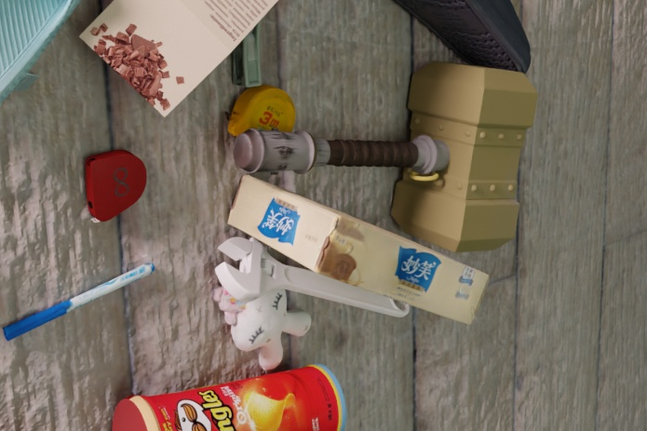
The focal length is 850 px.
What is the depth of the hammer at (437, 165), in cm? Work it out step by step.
Opposite edges: (234, 140), (518, 186)
Real span across the view ≈ 28.3 cm
Span in the image = √((518 − 234)² + (186 − 140)²) = 288 px
Depth = focal length × real span / span in the image = 850 × 28.3 / 288 = 83.5 cm
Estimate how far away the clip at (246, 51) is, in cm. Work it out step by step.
Opposite edges: (255, 26), (256, 86)
Real span across the view ≈ 5.6 cm
Span in the image = √((256 − 255)² + (86 − 26)²) = 60 px
Depth = focal length × real span / span in the image = 850 × 5.6 / 60 = 79.3 cm
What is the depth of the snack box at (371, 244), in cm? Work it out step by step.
Opposite edges: (233, 203), (480, 302)
Real span across the view ≈ 25.4 cm
Span in the image = √((480 − 233)² + (302 − 203)²) = 266 px
Depth = focal length × real span / span in the image = 850 × 25.4 / 266 = 81.2 cm
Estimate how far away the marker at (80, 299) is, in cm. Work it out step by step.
Opposite edges: (4, 334), (154, 265)
Real span across the view ≈ 14.5 cm
Span in the image = √((154 − 4)² + (334 − 265)²) = 165 px
Depth = focal length × real span / span in the image = 850 × 14.5 / 165 = 74.7 cm
